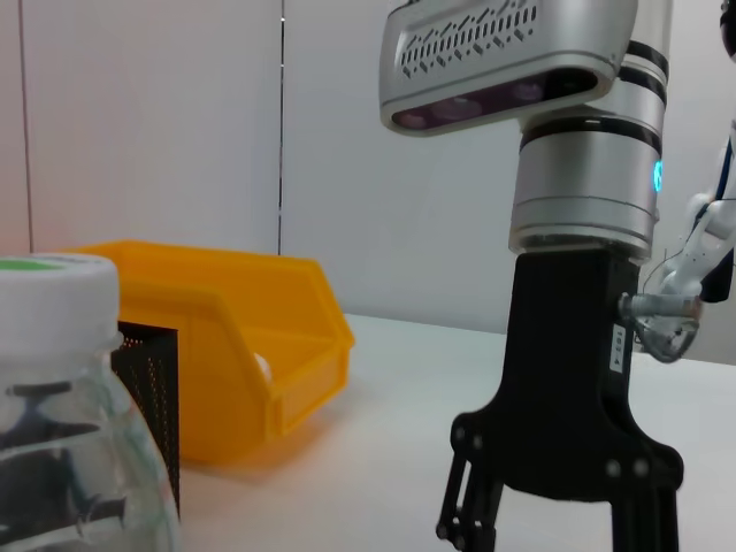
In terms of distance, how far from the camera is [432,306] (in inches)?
34.40

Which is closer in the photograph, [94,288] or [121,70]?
[94,288]

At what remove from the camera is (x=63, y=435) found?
5.93 inches

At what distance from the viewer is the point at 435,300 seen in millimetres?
872

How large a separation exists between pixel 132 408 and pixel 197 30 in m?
0.63

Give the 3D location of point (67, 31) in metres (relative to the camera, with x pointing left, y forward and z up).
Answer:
(0.234, 0.565, 0.198)

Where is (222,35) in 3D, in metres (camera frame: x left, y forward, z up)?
(0.150, 0.767, 0.266)

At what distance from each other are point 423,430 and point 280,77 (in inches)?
21.34

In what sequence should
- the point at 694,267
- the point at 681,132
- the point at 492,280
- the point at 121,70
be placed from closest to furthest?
1. the point at 121,70
2. the point at 492,280
3. the point at 694,267
4. the point at 681,132

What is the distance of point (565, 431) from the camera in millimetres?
242

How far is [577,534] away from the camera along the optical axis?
393 millimetres

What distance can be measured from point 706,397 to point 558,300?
45.6cm

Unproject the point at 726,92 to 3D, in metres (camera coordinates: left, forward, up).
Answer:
(-1.177, 2.278, 0.603)

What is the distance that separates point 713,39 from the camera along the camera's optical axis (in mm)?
2252

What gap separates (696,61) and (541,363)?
94.16 inches

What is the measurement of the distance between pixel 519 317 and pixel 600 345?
3.2cm

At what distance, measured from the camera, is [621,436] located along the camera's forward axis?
230 mm

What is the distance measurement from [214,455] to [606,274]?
294 mm

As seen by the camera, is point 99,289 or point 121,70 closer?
point 99,289

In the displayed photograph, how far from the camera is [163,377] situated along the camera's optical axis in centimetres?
35.4

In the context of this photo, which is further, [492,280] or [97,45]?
[492,280]

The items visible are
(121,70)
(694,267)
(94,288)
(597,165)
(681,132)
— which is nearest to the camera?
(94,288)

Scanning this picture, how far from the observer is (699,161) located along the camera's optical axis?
2.34 m
